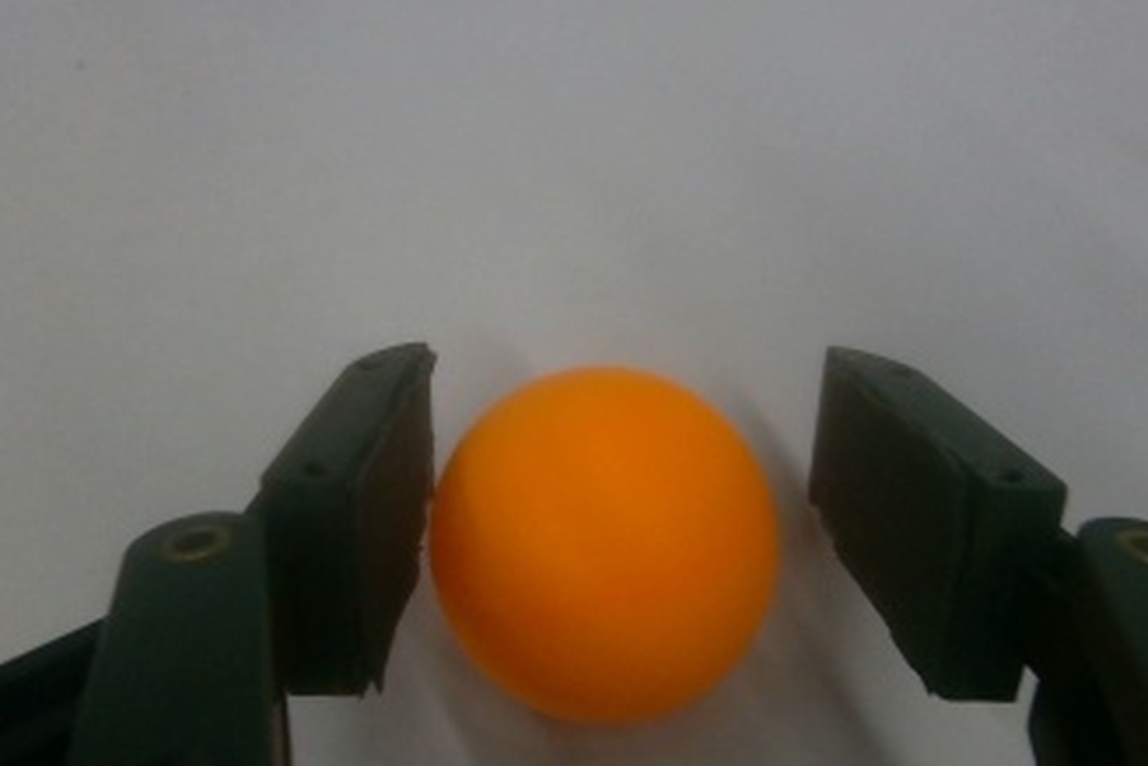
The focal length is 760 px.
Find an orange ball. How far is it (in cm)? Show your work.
Position in the image: (603, 519)
Endpoints: (525, 702), (681, 389)
Size in pixels = √((681 - 525)² + (702 - 389)²) = 350 px
Physical size ≈ 3.8 cm
Distance from the camera = focal length · physical size / size in pixels = 760 · 3.8 / 350 = 8.3 cm
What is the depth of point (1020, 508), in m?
0.066
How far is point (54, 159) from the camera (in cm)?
14.4
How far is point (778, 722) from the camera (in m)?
0.102
